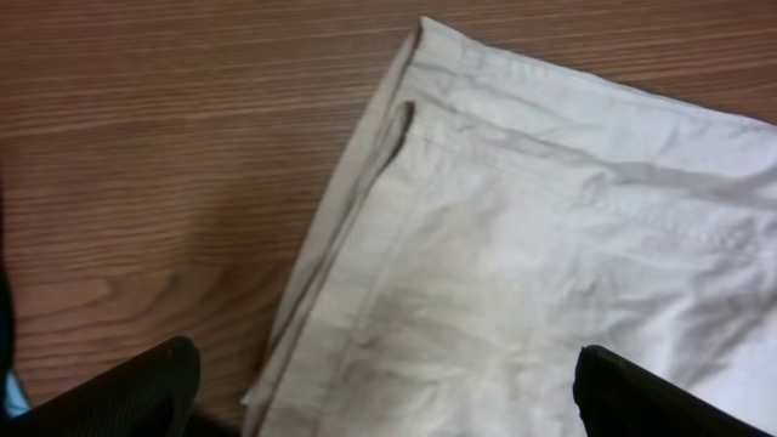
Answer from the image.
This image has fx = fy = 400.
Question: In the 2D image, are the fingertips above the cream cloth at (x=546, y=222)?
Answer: No.

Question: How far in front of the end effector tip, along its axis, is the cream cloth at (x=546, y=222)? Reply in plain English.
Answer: The along-axis distance from the fingertips to the cream cloth works out to 0.156 m.

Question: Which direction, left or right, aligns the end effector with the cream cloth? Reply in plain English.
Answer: In this image, the cream cloth sits on the gripper's right.

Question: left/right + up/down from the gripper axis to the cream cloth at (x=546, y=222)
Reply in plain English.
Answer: The in-plane displacement from the gripper axis to the cream cloth at (x=546, y=222) amounts to 0.102 m to the right and 0.041 m down.

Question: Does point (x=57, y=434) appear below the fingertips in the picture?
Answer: Yes.

